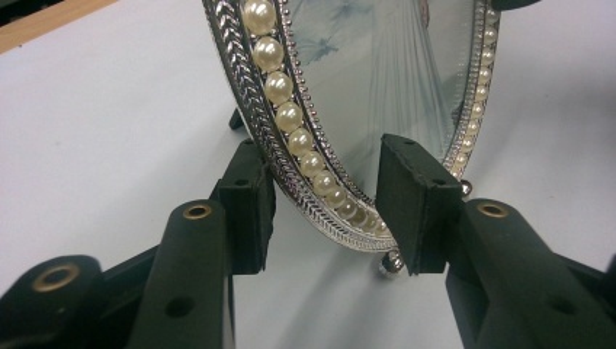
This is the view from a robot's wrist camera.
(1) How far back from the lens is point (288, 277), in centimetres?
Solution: I'd say 13.7 cm.
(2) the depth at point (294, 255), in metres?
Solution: Looks like 0.143 m.
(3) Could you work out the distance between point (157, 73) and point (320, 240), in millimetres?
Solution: ~172 mm
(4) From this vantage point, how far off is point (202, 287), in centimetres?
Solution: 5.3 cm, roughly.
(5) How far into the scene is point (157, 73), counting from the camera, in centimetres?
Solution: It's roughly 22.5 cm from the lens.
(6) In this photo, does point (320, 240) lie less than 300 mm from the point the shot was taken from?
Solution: yes
